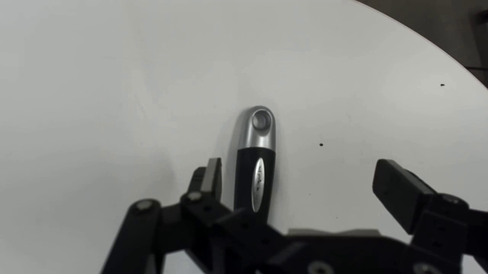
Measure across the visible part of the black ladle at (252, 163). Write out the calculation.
Actual span ≈ 2.9 cm
Edges: (236, 162), (275, 165)
Span in the image = √((275 - 236)² + (165 - 162)²) = 39 px
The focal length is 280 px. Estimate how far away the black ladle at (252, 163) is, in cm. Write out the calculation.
Depth = focal length × actual span / span in the image = 280 × 2.9 / 39 = 20.8 cm
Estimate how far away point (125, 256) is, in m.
0.082
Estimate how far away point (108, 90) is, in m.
0.206
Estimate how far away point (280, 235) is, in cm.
8.7
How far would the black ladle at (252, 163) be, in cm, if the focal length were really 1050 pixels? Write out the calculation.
Depth = focal length × actual span / span in the image = 1050 × 2.9 / 39 = 78.1 cm
